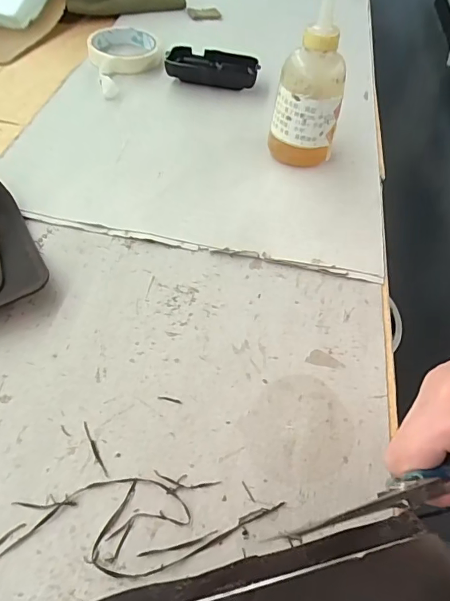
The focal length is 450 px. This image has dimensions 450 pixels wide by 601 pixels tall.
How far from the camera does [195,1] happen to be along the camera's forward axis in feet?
2.456

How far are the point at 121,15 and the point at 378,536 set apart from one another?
725 mm

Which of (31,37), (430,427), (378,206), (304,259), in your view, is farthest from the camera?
(31,37)

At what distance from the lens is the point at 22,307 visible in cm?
32.7

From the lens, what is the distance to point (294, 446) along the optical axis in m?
0.276

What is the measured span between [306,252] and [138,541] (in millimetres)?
249

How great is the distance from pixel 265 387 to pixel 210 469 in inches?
2.60

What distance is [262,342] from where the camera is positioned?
1.065ft

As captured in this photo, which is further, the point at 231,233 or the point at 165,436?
the point at 231,233

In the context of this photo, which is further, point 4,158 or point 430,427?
point 4,158

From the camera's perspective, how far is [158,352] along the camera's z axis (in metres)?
0.313

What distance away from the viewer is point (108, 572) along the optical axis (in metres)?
0.227

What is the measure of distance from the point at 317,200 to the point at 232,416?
0.781 ft

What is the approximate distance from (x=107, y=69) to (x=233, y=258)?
0.330m

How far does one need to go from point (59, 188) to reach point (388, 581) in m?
0.383

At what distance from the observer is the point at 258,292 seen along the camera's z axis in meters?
0.352

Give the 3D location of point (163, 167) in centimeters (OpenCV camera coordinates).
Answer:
(-6.0, -13.1, 44.2)

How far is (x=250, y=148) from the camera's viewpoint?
469 millimetres

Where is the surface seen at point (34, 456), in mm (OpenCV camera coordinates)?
(-112, 91, 262)

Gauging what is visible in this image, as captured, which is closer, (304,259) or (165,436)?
(165,436)

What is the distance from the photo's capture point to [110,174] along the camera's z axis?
0.434 metres

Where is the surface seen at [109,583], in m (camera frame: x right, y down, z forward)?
(-0.058, 0.143, 0.224)

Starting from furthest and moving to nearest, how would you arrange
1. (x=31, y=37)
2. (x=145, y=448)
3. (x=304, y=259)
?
(x=31, y=37)
(x=304, y=259)
(x=145, y=448)
